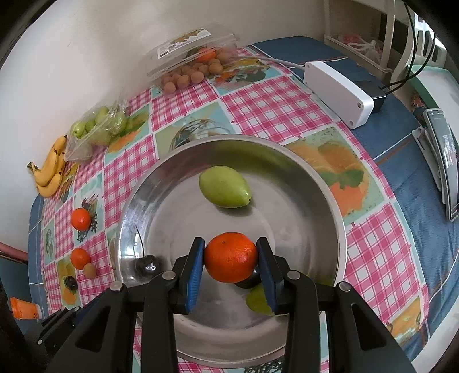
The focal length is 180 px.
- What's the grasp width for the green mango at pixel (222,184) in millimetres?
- Approximately 48 millimetres
